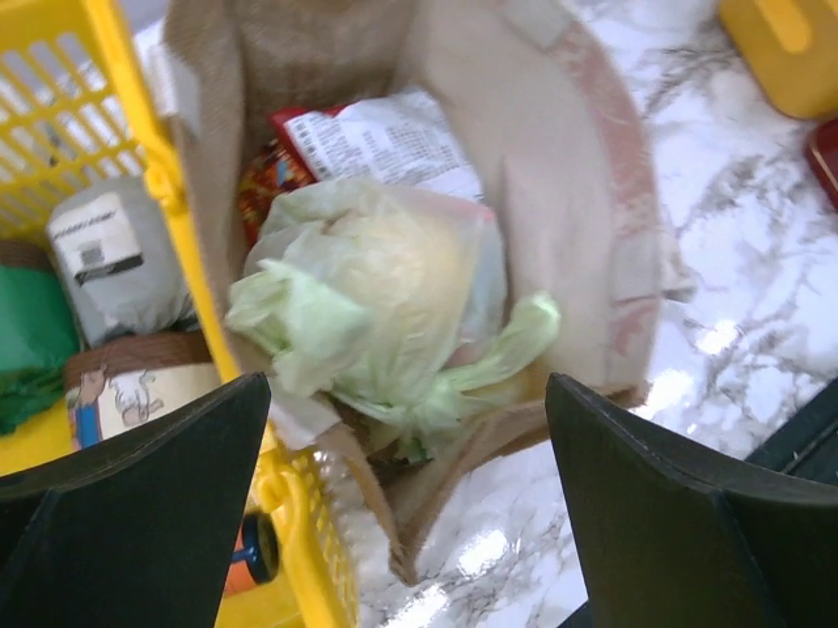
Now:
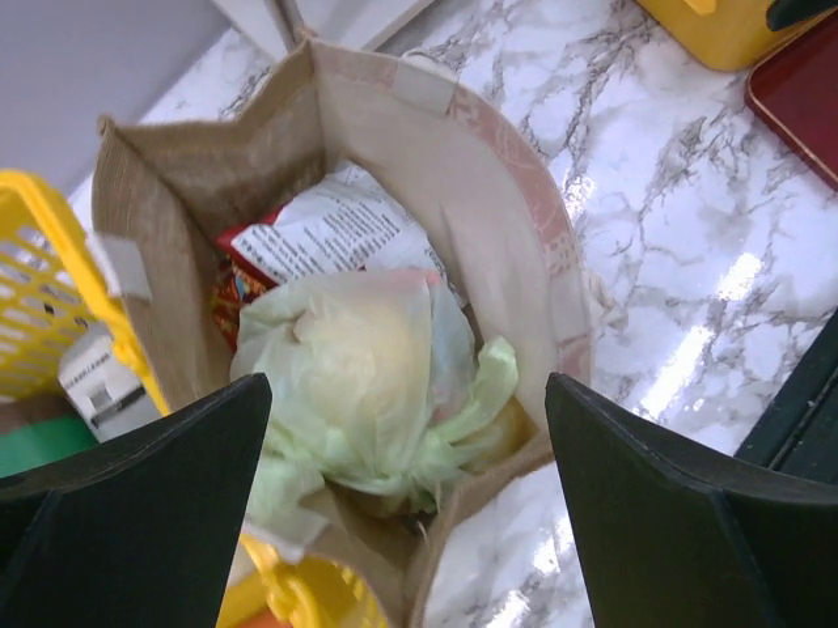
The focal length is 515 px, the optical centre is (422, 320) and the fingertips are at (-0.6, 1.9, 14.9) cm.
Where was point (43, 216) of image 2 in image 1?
[99, 13]
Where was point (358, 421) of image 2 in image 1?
[386, 331]
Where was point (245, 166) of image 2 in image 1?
[327, 44]
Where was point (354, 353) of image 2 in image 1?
[405, 256]
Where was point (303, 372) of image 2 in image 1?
[344, 260]
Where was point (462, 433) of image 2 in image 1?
[475, 384]
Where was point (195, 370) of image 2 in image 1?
[221, 237]
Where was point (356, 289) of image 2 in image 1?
[412, 200]
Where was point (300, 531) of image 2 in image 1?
[312, 420]
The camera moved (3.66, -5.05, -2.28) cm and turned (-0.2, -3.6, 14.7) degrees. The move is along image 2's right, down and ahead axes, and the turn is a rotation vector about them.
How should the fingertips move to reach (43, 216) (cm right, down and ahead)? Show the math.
Match in image 1: (99, 13)
Lens distortion: small
Corrected for the turn = (99, 13) rotated by (0.2, 3.6, -14.7) degrees = (78, 108)
Shift in y = 108 - 216 = -108 px
Pixels from centre = 108 - 320 = -212 px
Depth = (focal length · move down - pixels from centre · move ahead) / shift = (515 · (-5.05) - (-212) · (-2.28)) / (-108) = (-2600.75 - 483.36) / (-108) = -3084.11 / (-108) = 28.6 cm
Right of the camera ≈ -21.4 cm
Down from the camera ≈ -5.8 cm
From the fingertips = (right, down, depth) - fingertips = (-21.4, -5.8, 28.6) - (-0.6, 1.9, 14.9) = (-20.8, -7.7, 13.7) cm
Between the fingers? no
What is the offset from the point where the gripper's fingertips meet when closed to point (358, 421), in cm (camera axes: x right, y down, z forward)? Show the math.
Match in image 1: (386, 331)
Lens distortion: small
Corrected for the turn = (386, 331) rotated by (0.2, 3.6, -14.7) degrees = (422, 334)
Shift in y = 334 - 421 = -87 px
Pixels from centre = 334 - 320 = 14 px
Depth = (focal length · move down - pixels from centre · move ahead) / shift = (515 · (-5.05) - 14 · (-2.28)) / (-87) = (-2600.75 - (-31.92)) / (-87) = -2568.83 / (-87) = 29.5 cm
Right of the camera = (x - centre x) · depth / focal length = (358 - 422) · 29.5 / 515 = -3.7 cm
Down from the camera = (y - centre y) · depth / focal length = (421 - 320) · 29.5 / 515 = 5.8 cm
From the fingertips = (right, down, depth) - fingertips = (-3.7, 5.8, 29.5) - (-0.6, 1.9, 14.9) = (-3.1, 3.9, 14.6) cm
Between the fingers? no
